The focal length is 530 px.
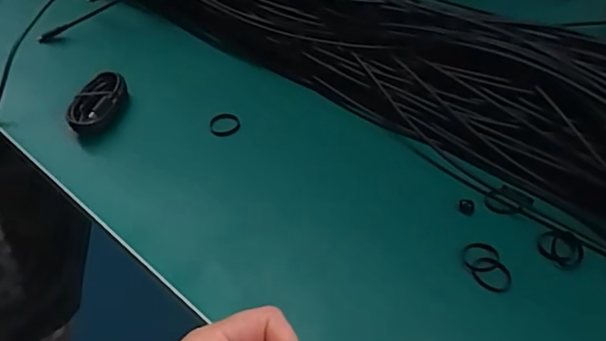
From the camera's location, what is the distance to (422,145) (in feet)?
1.538

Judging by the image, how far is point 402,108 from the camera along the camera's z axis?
0.471 m

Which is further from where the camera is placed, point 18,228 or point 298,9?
point 18,228

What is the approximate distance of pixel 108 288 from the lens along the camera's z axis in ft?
2.784

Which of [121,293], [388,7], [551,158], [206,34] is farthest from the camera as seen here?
[121,293]

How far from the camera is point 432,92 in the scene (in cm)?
46.5

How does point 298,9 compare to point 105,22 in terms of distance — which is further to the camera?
point 105,22

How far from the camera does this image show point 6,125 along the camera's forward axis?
483mm

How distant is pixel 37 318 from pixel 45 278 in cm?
15.3

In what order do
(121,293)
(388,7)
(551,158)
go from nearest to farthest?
(551,158) → (388,7) → (121,293)

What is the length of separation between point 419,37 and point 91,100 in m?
0.301

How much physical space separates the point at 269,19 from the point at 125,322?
0.581m

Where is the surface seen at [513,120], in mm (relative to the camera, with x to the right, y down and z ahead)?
(172, -41, 433)

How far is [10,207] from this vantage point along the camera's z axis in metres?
0.614

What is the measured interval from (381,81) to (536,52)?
128mm

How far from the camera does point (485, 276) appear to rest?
377mm

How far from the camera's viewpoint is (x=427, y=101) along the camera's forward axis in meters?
0.460

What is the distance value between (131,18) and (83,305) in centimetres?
49.9

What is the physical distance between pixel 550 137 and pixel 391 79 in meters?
0.141

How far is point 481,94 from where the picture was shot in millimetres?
444

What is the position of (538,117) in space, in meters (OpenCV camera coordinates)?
(0.188, -0.042, 0.423)

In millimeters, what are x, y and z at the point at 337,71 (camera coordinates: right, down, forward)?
(32, -91, 491)
